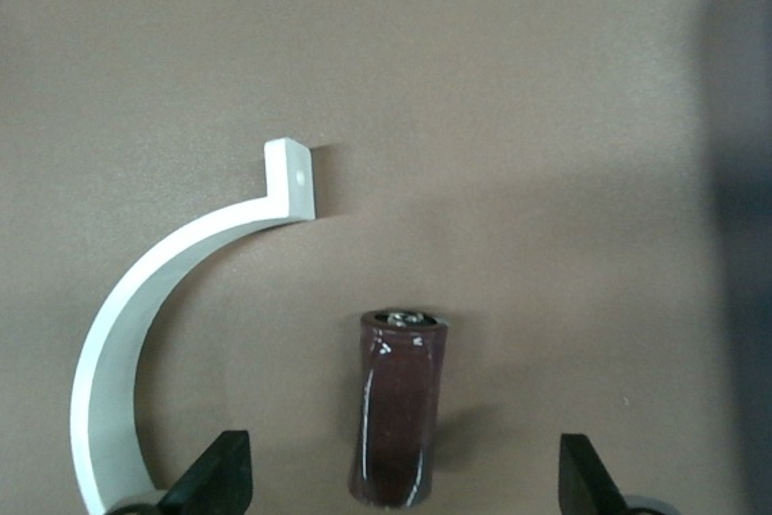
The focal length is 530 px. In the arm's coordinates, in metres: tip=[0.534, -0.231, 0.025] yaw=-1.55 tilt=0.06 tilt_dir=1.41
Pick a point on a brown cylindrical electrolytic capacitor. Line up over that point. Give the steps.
Brown cylindrical electrolytic capacitor: pixel (398, 408)
Spot straight below the gripper: (406, 455)
Error right in the picture ≈ -0.003 m
Error up in the picture ≈ 0.016 m
Picture right, in the arm's axes = (cos(yaw), sin(yaw)) = (cos(-1.55), sin(-1.55)) = (0.021, -1.000)
Picture up, in the arm's axes = (-sin(yaw), cos(yaw)) = (1.000, 0.021)
Move = error right · picture right + error up · picture up = -0.003 · (0.021, -1.000) + 0.016 · (1.000, 0.021) = (0.016, 0.003) m
Goal = tip + move = (0.534, -0.231) + (0.016, 0.003) = (0.550, -0.228) m
Distance to move = √(0.016² + 0.003²) = 0.016 m
Lined up already (within 0.02 m)? 0.016 < 0.02, so yes
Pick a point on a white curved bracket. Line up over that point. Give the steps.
White curved bracket: pixel (114, 353)
Spot straight below the gripper: (406, 455)
Error right in the picture ≈ -0.102 m
Error up in the picture ≈ 0.031 m
Picture right, in the arm's axes = (cos(yaw), sin(yaw)) = (cos(-1.55), sin(-1.55)) = (0.021, -1.000)
Picture up, in the arm's axes = (-sin(yaw), cos(yaw)) = (1.000, 0.021)
Move = error right · picture right + error up · picture up = -0.102 · (0.021, -1.000) + 0.031 · (1.000, 0.021) = (0.029, 0.103) m
Goal = tip + move = (0.534, -0.231) + (0.029, 0.103) = (0.563, -0.128) m
Distance to move = √(0.029² + 0.103²) = 0.107 m
Lined up already (within 0.02 m)? 0.107 ≥ 0.02, so no
